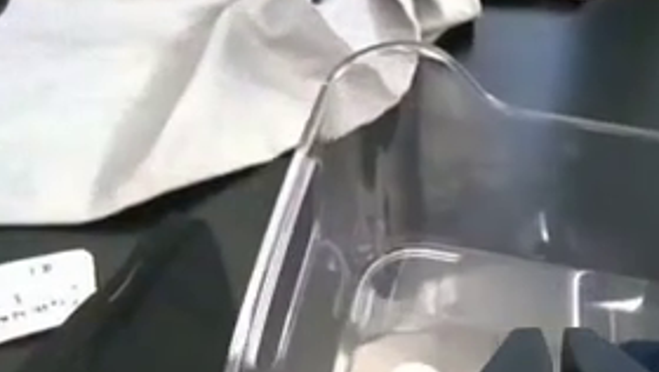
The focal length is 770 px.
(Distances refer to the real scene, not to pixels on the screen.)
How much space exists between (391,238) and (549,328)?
0.254ft

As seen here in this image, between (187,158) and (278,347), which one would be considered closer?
(278,347)

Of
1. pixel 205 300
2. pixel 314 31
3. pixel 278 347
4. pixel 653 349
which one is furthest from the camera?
pixel 314 31

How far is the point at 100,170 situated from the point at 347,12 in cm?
13.6

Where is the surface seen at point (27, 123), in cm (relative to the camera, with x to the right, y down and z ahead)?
(-13.2, -2.7, 38.3)

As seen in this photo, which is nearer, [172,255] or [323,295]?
[323,295]

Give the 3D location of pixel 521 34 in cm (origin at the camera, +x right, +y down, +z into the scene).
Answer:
(10.8, -8.6, 42.3)

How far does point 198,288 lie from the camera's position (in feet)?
1.061

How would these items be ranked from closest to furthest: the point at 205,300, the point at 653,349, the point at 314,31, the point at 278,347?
the point at 278,347
the point at 653,349
the point at 205,300
the point at 314,31

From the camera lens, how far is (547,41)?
0.420 metres

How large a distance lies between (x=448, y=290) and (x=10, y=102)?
221 mm

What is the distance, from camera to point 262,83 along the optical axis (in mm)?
384

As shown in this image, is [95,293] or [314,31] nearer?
[95,293]

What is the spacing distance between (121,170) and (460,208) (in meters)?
0.150

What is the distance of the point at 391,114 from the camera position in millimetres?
278

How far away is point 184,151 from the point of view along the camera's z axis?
0.363m

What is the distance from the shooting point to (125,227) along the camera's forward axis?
0.347 m

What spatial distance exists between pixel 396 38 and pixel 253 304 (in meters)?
0.227

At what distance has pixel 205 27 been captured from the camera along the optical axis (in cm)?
41.5

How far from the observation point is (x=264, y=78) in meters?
0.385

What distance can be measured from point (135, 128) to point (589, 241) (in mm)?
212

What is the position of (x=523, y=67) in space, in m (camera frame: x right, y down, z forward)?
(0.105, -0.065, 0.406)

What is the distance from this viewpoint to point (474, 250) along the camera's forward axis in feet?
1.092
